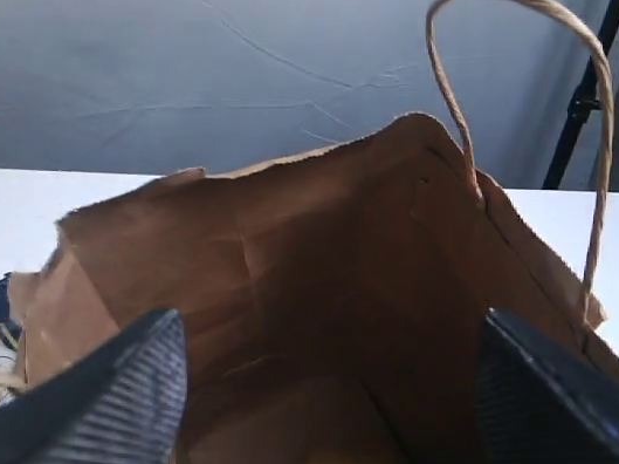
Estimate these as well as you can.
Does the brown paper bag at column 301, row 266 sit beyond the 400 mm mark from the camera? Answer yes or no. no
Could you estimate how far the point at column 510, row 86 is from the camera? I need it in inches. approx. 32 in
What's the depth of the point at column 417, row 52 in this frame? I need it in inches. approx. 30 in
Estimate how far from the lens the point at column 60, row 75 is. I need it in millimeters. approx. 829 mm
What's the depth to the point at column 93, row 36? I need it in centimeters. approx. 79 cm
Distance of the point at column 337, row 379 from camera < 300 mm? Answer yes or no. no
